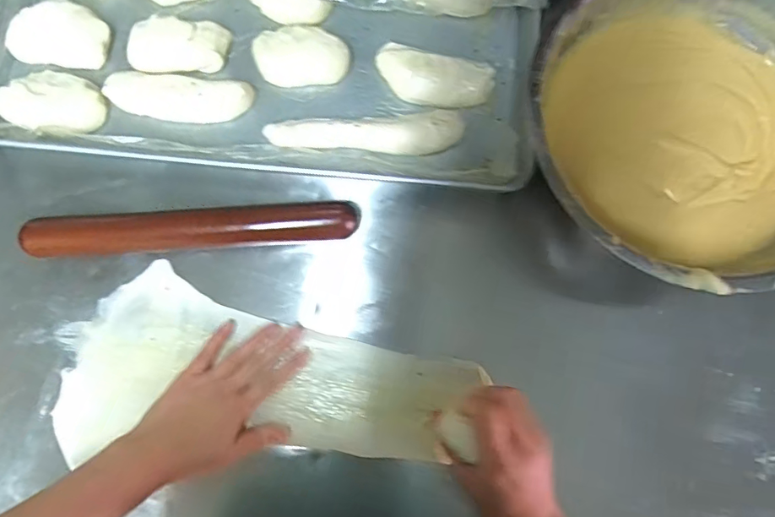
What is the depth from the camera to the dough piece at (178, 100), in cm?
52.4
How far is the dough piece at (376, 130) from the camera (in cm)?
51.0
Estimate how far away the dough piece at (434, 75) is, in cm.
52.1
